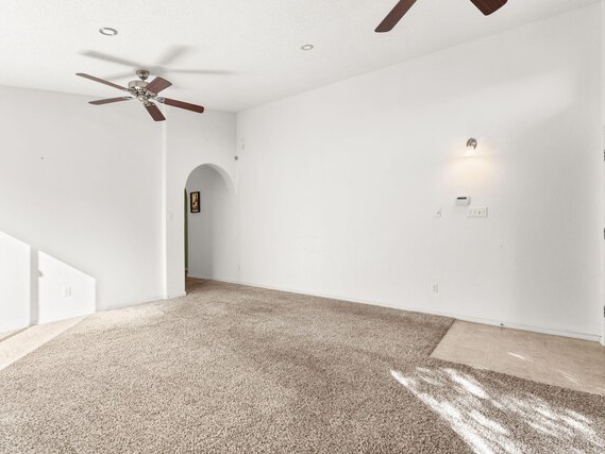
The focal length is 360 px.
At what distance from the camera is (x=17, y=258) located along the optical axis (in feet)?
14.5

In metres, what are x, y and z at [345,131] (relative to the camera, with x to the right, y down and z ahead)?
(0.61, -1.37, 5.18)

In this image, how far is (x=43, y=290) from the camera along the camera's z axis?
4.59 m

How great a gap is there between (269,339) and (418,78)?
3.56 metres

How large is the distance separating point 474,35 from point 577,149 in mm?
1615

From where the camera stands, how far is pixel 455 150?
165 inches

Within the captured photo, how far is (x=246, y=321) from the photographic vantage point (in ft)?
14.0

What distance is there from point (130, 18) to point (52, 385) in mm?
3051

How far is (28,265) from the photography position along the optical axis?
4.49 metres

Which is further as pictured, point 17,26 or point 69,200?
point 69,200

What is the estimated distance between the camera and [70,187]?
15.7 ft

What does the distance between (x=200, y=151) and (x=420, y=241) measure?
3.77 meters

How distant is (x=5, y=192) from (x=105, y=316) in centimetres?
184

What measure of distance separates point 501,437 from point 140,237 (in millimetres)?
4957

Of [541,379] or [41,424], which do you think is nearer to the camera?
[41,424]

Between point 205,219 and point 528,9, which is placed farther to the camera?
point 205,219

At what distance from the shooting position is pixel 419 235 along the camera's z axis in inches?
177

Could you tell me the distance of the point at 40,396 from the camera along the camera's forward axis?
101 inches

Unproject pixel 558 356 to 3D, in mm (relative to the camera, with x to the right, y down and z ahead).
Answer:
(2207, 1116, 3070)

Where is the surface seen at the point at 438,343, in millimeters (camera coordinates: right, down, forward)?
(1305, 1119, 3447)

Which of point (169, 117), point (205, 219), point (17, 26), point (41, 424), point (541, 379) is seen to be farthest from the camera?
point (205, 219)

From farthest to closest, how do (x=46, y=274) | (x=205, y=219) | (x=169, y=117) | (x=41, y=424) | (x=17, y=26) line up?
1. (x=205, y=219)
2. (x=169, y=117)
3. (x=46, y=274)
4. (x=17, y=26)
5. (x=41, y=424)

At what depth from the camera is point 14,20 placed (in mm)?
3176
